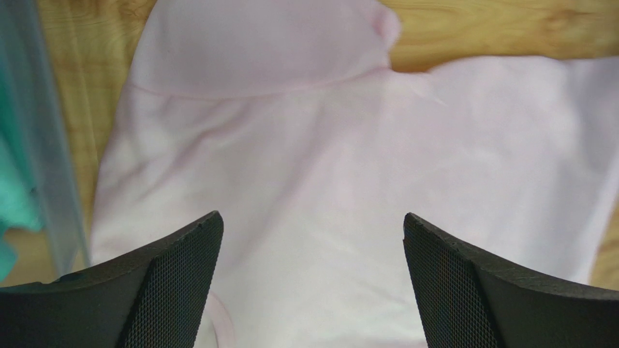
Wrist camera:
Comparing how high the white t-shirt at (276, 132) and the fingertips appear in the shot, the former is higher.
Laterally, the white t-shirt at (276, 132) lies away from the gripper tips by 1 inch left.
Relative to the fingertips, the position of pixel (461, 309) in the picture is lower.
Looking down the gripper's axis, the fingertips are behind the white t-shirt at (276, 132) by 4 inches.
